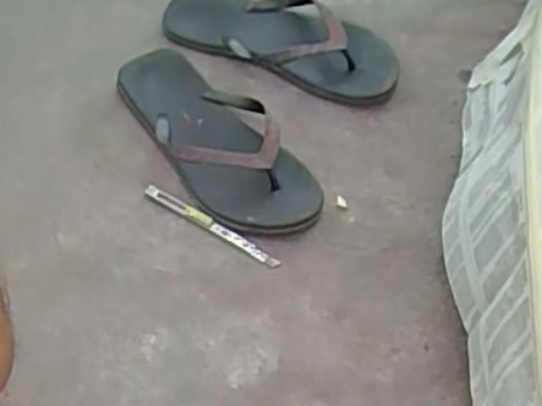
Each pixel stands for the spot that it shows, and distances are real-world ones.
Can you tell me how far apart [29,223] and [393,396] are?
0.381 metres

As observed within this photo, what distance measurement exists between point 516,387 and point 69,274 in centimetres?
40.4

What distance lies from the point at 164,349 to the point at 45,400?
107 mm

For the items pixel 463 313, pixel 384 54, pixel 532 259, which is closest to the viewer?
pixel 532 259

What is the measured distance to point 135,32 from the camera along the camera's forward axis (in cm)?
90.5

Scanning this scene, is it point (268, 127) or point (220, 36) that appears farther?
point (220, 36)

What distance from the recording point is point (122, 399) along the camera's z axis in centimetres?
65.2

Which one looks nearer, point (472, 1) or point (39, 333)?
point (39, 333)

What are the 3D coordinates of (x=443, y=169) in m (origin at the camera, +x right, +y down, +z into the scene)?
(0.166, -0.032, 0.796)

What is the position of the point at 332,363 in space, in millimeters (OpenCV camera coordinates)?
(51, 135, 680)

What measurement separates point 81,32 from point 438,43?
39.4 cm

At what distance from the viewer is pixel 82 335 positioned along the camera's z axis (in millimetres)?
698

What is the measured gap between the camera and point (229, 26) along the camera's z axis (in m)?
0.882

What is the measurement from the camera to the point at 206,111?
810mm

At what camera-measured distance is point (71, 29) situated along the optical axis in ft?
2.978

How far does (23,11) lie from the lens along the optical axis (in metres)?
0.968

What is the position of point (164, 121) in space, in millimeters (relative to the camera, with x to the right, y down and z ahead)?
(-107, -81, 807)

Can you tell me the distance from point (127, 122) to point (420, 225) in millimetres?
308

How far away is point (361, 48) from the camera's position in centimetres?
85.2

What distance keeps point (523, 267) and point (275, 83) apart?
1.292 feet

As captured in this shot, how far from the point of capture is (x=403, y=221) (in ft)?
2.520

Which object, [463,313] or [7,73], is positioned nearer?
[463,313]

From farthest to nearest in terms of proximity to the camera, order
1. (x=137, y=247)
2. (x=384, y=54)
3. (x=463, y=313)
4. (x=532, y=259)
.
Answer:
(x=384, y=54) > (x=137, y=247) > (x=463, y=313) > (x=532, y=259)
